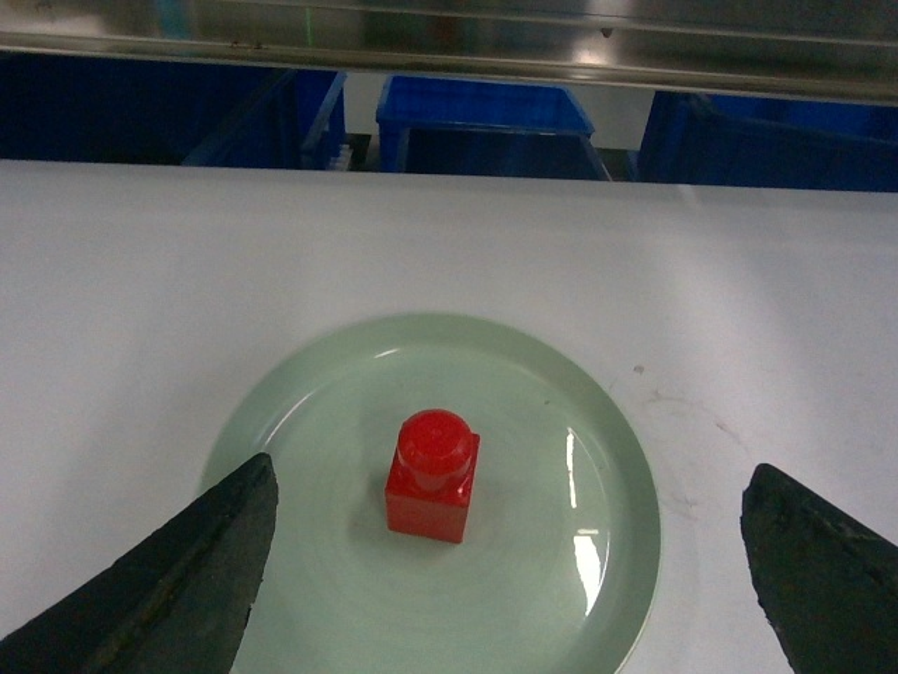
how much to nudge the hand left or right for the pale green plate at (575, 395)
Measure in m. Right: 0.044 m
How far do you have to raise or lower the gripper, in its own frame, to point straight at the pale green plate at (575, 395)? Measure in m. Down: 0.086 m
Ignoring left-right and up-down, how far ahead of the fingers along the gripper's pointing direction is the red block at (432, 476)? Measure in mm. 70 mm
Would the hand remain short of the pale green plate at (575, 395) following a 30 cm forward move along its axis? No
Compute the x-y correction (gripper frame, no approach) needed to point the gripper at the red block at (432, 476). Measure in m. Left: 0.020 m, down: 0.067 m
